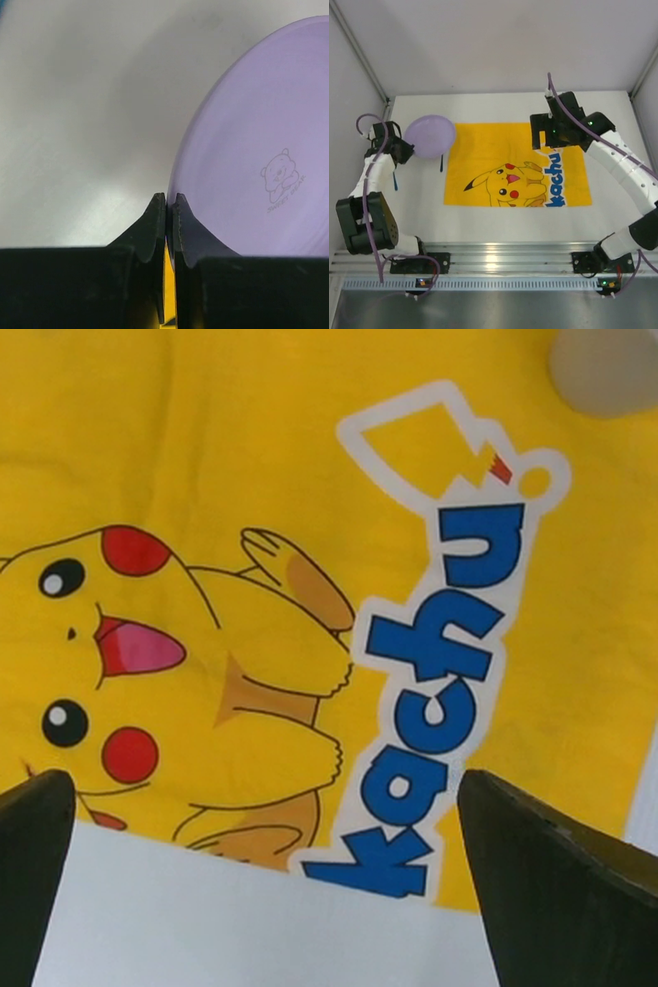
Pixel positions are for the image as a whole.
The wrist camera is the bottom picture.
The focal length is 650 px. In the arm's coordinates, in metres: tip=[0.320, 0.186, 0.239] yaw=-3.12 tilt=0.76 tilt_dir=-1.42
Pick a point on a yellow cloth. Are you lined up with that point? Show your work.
Yellow cloth: pixel (164, 436)
Going straight down, the gripper lands at: (315, 677)
Offset right in the picture ≈ -0.083 m
Offset up in the picture ≈ 0.132 m
Picture right, in the arm's axes = (cos(yaw), sin(yaw)) = (cos(-3.12), sin(-3.12)) = (-1.000, -0.022)
Picture up, in the arm's axes = (-sin(yaw), cos(yaw)) = (0.022, -1.000)
Move = offset right · picture right + offset up · picture up = -0.083 · (-1.000, -0.022) + 0.132 · (0.022, -1.000) = (0.086, -0.130) m
New position = tip + move = (0.320, 0.186) + (0.086, -0.130) = (0.406, 0.056) m
Distance to move = √(0.086² + (-0.130)²) = 0.156 m
Lined up (within 0.02 m)? 0.156 ≥ 0.02, so no
